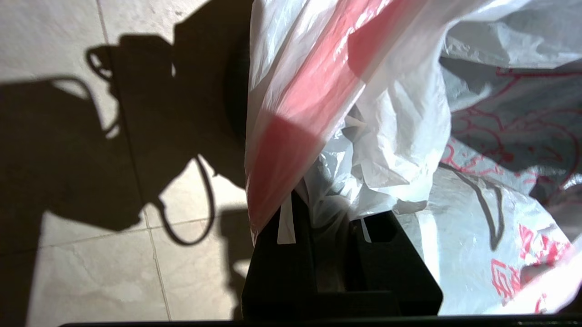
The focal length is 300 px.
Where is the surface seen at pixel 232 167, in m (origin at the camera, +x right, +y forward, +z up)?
(-0.077, 0.389, 0.000)

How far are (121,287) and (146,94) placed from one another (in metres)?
0.26

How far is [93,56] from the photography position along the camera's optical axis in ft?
1.02

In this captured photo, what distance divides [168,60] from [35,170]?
7.60 inches

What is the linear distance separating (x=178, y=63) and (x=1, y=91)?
17.5 cm

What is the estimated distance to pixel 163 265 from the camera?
1.319 ft

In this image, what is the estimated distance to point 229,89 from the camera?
1.174ft

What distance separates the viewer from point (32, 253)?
0.35m

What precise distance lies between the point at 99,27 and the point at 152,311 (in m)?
0.37

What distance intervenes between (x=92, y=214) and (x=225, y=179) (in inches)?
6.45

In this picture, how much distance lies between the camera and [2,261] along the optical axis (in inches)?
13.57

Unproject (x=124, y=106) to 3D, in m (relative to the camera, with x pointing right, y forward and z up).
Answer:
(-0.189, 0.332, 0.069)

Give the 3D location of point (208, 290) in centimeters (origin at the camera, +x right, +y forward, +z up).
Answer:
(-12.3, 43.4, -18.2)

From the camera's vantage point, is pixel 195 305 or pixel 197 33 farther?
pixel 195 305

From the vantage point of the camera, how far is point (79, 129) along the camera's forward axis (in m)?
0.33

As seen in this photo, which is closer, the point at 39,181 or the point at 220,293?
the point at 39,181

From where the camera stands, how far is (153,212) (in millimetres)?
377

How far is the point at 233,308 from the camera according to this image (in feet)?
1.50

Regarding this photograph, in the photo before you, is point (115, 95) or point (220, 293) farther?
point (220, 293)

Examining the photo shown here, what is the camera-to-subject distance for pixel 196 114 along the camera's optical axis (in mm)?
357

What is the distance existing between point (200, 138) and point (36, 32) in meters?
0.19
